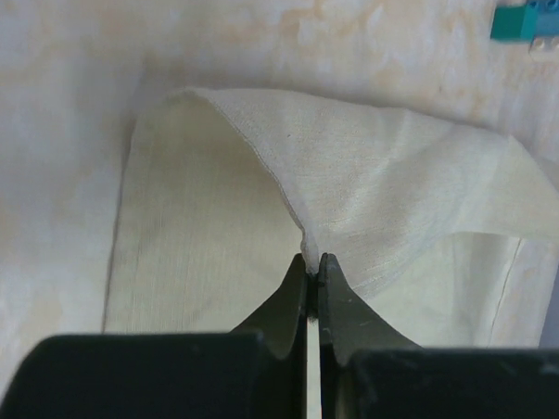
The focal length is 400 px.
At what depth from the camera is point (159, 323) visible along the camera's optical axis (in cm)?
20.3

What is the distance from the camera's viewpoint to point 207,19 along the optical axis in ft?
0.587

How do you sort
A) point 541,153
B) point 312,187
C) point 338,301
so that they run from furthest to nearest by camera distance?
point 541,153
point 312,187
point 338,301

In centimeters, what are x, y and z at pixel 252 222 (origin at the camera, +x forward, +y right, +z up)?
(22.1, -1.4, -0.7)

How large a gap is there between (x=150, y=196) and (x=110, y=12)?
0.074 m

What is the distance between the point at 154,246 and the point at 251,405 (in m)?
0.169

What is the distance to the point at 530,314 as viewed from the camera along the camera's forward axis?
1.964ft

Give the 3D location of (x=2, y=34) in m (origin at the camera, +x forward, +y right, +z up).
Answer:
(0.140, -0.091, 0.058)

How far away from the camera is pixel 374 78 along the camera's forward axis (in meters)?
0.251

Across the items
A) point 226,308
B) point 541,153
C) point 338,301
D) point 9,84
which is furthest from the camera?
point 541,153

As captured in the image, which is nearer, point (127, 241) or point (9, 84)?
point (9, 84)

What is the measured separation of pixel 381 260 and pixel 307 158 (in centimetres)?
7.2

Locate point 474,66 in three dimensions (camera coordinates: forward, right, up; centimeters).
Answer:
(32.0, 16.3, 12.0)

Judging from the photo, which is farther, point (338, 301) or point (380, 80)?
point (380, 80)

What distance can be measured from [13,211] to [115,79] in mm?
62

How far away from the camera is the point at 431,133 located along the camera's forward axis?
25.0 cm

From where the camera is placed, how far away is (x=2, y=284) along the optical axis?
15.8 cm

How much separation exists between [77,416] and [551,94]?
1.784 ft

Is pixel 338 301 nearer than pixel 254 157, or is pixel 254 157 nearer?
pixel 338 301

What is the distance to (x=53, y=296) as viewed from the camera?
6.70 inches

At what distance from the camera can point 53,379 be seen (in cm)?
3.3

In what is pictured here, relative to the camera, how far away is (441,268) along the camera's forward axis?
14.67 inches

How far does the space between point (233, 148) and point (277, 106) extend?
3.3 cm
